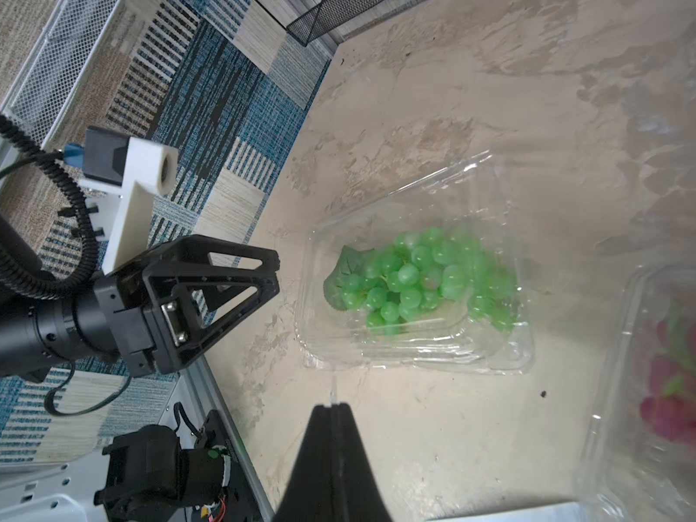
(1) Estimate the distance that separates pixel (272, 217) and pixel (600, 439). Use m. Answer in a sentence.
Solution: Taking depth into account, pixel (272, 217) and pixel (600, 439) are 0.549 m apart.
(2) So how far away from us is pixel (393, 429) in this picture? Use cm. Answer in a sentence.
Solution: Relative to the camera, pixel (393, 429) sits at a depth of 28.1 cm.
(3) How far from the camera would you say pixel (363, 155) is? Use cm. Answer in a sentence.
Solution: Seen from the camera, pixel (363, 155) lies at a depth of 46.0 cm.
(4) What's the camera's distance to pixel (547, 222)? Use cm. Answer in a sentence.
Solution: From the viewpoint of this photo, pixel (547, 222) is 25.4 cm away.
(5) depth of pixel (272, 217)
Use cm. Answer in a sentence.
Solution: Seen from the camera, pixel (272, 217) lies at a depth of 60.1 cm.
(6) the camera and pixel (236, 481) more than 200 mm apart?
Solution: Yes.
